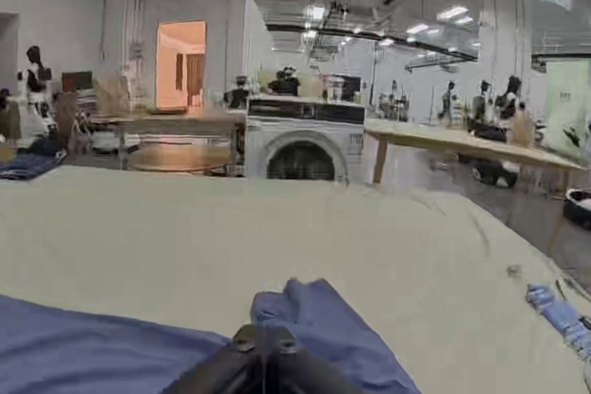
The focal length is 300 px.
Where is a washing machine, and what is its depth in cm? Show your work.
Location: (296, 139)
Edges: (246, 135), (362, 142)
Apparent span = sqrt((362 - 246)^2 + (142 - 135)^2) = 116 px
True span ≈ 57.1 cm
Distance = focal length * true span / apparent span = 300 * 57.1 / 116 = 147.7 cm
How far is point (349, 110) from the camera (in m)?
1.338
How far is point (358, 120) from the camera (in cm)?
134.7
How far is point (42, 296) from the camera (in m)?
0.383
